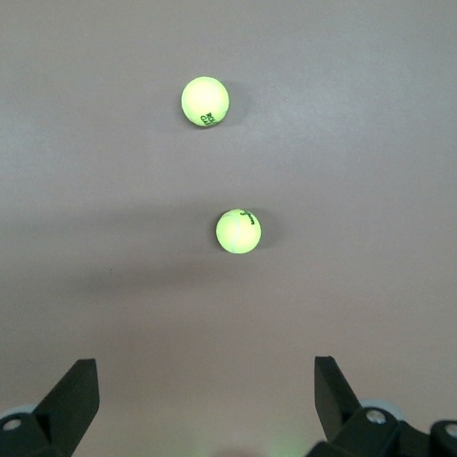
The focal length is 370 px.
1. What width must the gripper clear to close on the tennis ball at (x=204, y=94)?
Best guess: 2.5 inches.
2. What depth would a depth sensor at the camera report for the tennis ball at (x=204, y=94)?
Close to 19.4 inches.
